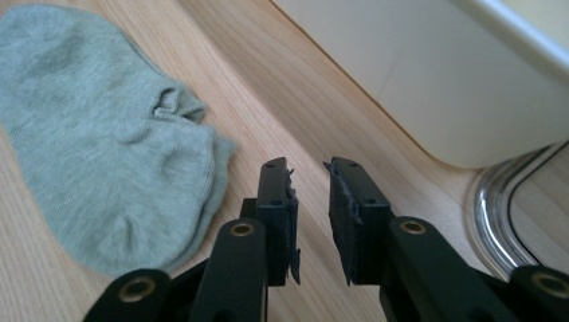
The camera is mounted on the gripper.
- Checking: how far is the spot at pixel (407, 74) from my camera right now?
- 0.108m.
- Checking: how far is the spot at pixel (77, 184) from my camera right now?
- 0.142m.
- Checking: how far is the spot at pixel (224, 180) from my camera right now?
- 0.139m.
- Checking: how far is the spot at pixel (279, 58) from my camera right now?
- 0.158m.
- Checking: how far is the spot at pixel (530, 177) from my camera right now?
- 0.131m.
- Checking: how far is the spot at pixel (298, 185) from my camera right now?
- 0.137m.
